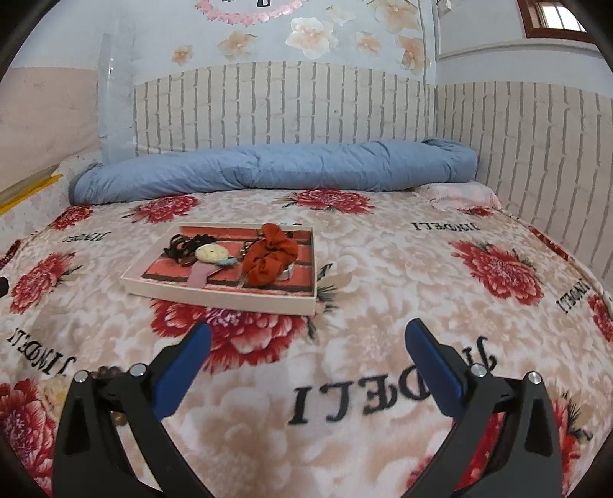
Prompt: Which lies at a shorter distance from the camera: the pink cloth at column 459, row 195 or the brick-pattern headboard wall at column 290, row 107?
Response: pink cloth

Prompt: Which lies at a shorter distance from the camera: the shallow cream box at column 215, row 295 or the cream doll-face charm at column 210, row 253?
Response: shallow cream box

Prompt: Which lies at a shorter distance from the camera: the orange scrunchie at column 270, row 254 or the rolled blue duvet at column 276, row 170?
Response: orange scrunchie

Prompt: Which lies at a shorter distance from the camera: the point at column 414, row 183 or the point at column 490, row 252?
Response: point at column 490, row 252

Prompt: Which lies at a shorter distance from the camera: the point at column 403, row 258 or the point at column 349, row 357?
Response: point at column 349, row 357

Prompt: Which lies at a shorter distance from the camera: the point at column 135, row 187 or the point at column 327, row 231?
Response: point at column 327, row 231

